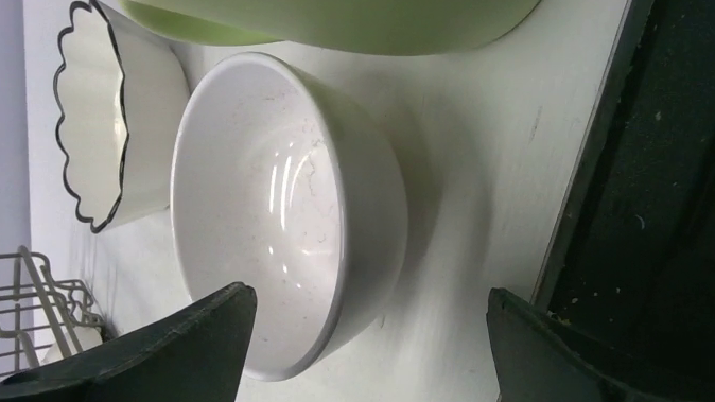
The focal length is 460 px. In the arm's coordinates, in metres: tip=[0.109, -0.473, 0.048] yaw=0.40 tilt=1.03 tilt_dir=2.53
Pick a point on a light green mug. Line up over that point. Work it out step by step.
Light green mug: pixel (372, 19)
Where the gripper would land: (383, 294)
Gap right in the picture ≈ 0.031 m (as if seen from straight overhead; perspective puts the point's pixel left of the landing spot)
Gap up in the picture ≈ 0.070 m
Picture right, in the arm's axes = (cos(yaw), sin(yaw)) = (cos(0.40), sin(0.40)) = (0.921, 0.389)
Picture up, in the arm's axes = (-sin(yaw), cos(yaw)) = (-0.389, 0.921)
Move = gap right × picture right + gap up × picture up = 0.031 × (0.921, 0.389) + 0.070 × (-0.389, 0.921) = (0.001, 0.077) m
Goal = tip + move = (0.109, -0.473) + (0.001, 0.077) = (0.110, -0.396) m
Distance to move = √(0.001² + 0.077²) = 0.077 m
Lined up before moving (within 0.02 m)? 0.077 ≥ 0.02, so no
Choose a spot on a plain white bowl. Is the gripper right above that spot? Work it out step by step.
Plain white bowl: pixel (289, 192)
Where the gripper would land: (383, 294)
Gap right in the picture ≈ -0.072 m
Gap up in the picture ≈ 0.036 m
Picture right, in the arm's axes = (cos(yaw), sin(yaw)) = (cos(0.40), sin(0.40)) = (0.921, 0.389)
Picture up, in the arm's axes = (-sin(yaw), cos(yaw)) = (-0.389, 0.921)
Move = gap right × picture right + gap up × picture up = -0.072 × (0.921, 0.389) + 0.036 × (-0.389, 0.921) = (-0.080, 0.005) m
Goal = tip + move = (0.109, -0.473) + (-0.080, 0.005) = (0.029, -0.468) m
Distance to move = √((-0.080)² + 0.005²) = 0.080 m
Lined up (within 0.02 m)? 0.080 ≥ 0.02, so no
